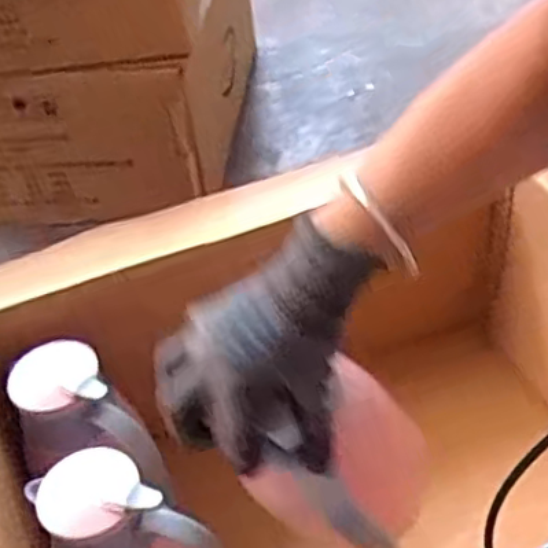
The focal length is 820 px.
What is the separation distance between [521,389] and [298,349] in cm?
54.4

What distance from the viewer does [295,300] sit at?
0.470m

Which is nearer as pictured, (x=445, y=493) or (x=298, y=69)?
(x=445, y=493)

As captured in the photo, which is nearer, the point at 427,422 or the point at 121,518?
the point at 121,518

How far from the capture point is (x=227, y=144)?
1428 millimetres

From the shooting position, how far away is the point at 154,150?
130.7cm

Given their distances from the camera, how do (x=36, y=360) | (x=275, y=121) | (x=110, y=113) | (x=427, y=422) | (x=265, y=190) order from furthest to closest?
(x=275, y=121) > (x=110, y=113) > (x=265, y=190) > (x=427, y=422) > (x=36, y=360)

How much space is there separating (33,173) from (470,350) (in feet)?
2.527

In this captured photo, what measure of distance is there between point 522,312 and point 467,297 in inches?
2.64

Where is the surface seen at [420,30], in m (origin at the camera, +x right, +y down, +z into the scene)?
(0.314, -0.516, 1.741)

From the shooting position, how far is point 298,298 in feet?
1.541

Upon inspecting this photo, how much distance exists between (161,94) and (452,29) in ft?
2.654

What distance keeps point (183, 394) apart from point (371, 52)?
132.4 cm

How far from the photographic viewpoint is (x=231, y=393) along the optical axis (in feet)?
1.614

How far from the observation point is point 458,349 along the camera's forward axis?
973mm

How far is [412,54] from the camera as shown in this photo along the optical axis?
1.680 m

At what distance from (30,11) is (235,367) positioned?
881 millimetres

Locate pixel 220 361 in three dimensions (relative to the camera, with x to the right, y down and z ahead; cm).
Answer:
(-3.2, 5.4, 50.1)

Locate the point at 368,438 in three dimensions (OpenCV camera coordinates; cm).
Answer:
(8.2, 14.1, 69.5)

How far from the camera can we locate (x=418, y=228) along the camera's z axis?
472 millimetres

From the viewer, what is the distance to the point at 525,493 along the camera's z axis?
904mm

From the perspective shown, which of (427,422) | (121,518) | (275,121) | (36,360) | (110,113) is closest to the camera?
(121,518)

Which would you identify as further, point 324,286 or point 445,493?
point 445,493
